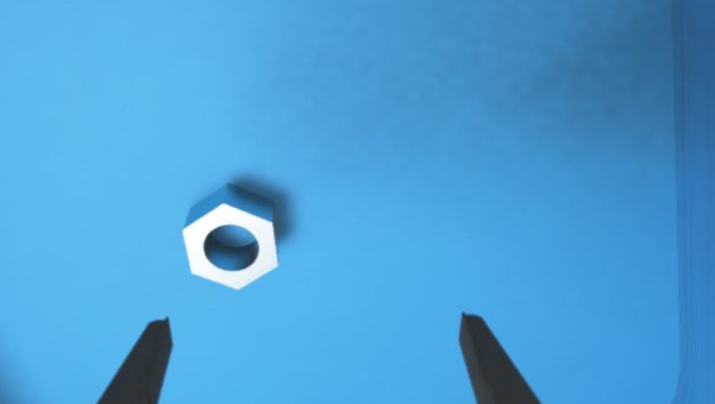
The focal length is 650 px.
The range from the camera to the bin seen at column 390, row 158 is 0.193 metres.
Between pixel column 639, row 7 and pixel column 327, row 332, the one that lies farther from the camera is pixel column 327, row 332.
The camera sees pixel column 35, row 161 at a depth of 0.184 metres.
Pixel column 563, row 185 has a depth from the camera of 0.201 metres.
